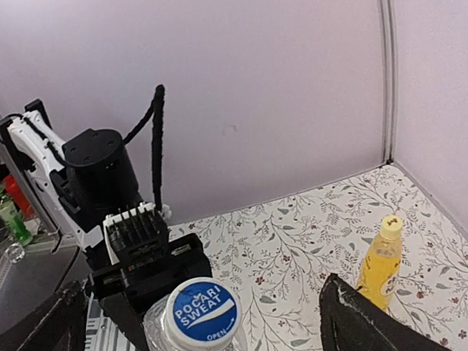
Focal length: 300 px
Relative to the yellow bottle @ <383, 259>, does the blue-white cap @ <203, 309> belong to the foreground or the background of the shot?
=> the foreground
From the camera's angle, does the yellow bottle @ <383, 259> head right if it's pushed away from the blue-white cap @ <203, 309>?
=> yes
